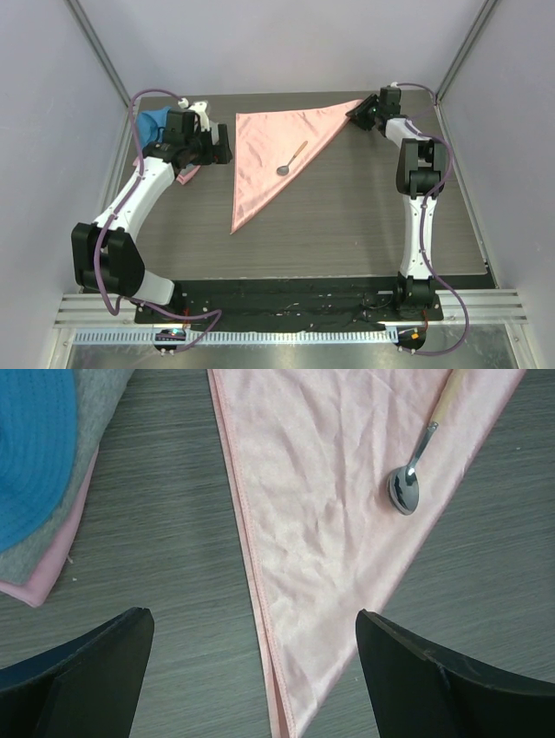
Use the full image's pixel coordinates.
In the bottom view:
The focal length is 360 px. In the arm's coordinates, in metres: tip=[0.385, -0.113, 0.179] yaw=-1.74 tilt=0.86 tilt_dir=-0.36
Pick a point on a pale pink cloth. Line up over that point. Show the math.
Pale pink cloth: pixel (51, 571)
Spot straight below the gripper: (213, 586)
Offset right in the image: about -0.122 m
Offset up in the image: about 0.014 m
Image right, in the arm's axes = (cos(yaw), sin(yaw)) = (cos(-1.74), sin(-1.74)) = (-0.168, -0.986)
Image up, in the arm's axes = (-sin(yaw), cos(yaw)) = (0.986, -0.168)
Move = offset right * image right + offset up * image up = -0.122 * (-0.168, -0.986) + 0.014 * (0.986, -0.168) = (0.034, 0.118) m
Target = tip + move = (0.385, -0.113) + (0.034, 0.118) = (0.419, 0.005) m
Length of the move = sqrt(0.034^2 + 0.118^2) = 0.123 m
Lined up already (within 0.02 m)? 0.123 >= 0.02, so no
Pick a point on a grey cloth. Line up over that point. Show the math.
Grey cloth: pixel (74, 487)
Spot straight below the gripper: (213, 586)
Offset right in the image: about -0.101 m
Offset up in the image: about 0.075 m
Image right, in the arm's axes = (cos(yaw), sin(yaw)) = (cos(-1.74), sin(-1.74)) = (-0.168, -0.986)
Image up, in the arm's axes = (-sin(yaw), cos(yaw)) = (0.986, -0.168)
Move = offset right * image right + offset up * image up = -0.101 * (-0.168, -0.986) + 0.075 * (0.986, -0.168) = (0.091, 0.087) m
Target = tip + move = (0.385, -0.113) + (0.091, 0.087) = (0.476, -0.026) m
Length of the move = sqrt(0.091^2 + 0.087^2) = 0.126 m
Lined up already (within 0.02 m)? 0.126 >= 0.02, so no
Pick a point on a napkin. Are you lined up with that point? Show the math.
Napkin: pixel (316, 489)
Spot straight below the gripper: (213, 586)
Offset right in the image: about 0.091 m
Offset up in the image: about 0.087 m
Image right, in the arm's axes = (cos(yaw), sin(yaw)) = (cos(-1.74), sin(-1.74)) = (-0.168, -0.986)
Image up, in the arm's axes = (-sin(yaw), cos(yaw)) = (0.986, -0.168)
Move = offset right * image right + offset up * image up = 0.091 * (-0.168, -0.986) + 0.087 * (0.986, -0.168) = (0.070, -0.104) m
Target = tip + move = (0.385, -0.113) + (0.070, -0.104) = (0.455, -0.217) m
Length of the move = sqrt(0.070^2 + (-0.104)^2) = 0.125 m
Lined up (within 0.02 m)? 0.125 >= 0.02, so no
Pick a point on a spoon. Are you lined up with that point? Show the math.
Spoon: pixel (404, 491)
Spot straight below the gripper: (213, 586)
Offset right in the image: about 0.177 m
Offset up in the image: about 0.089 m
Image right, in the arm's axes = (cos(yaw), sin(yaw)) = (cos(-1.74), sin(-1.74)) = (-0.168, -0.986)
Image up, in the arm's axes = (-sin(yaw), cos(yaw)) = (0.986, -0.168)
Move = offset right * image right + offset up * image up = 0.177 * (-0.168, -0.986) + 0.089 * (0.986, -0.168) = (0.058, -0.189) m
Target = tip + move = (0.385, -0.113) + (0.058, -0.189) = (0.443, -0.302) m
Length of the move = sqrt(0.058^2 + (-0.189)^2) = 0.198 m
Lined up (within 0.02 m)? 0.198 >= 0.02, so no
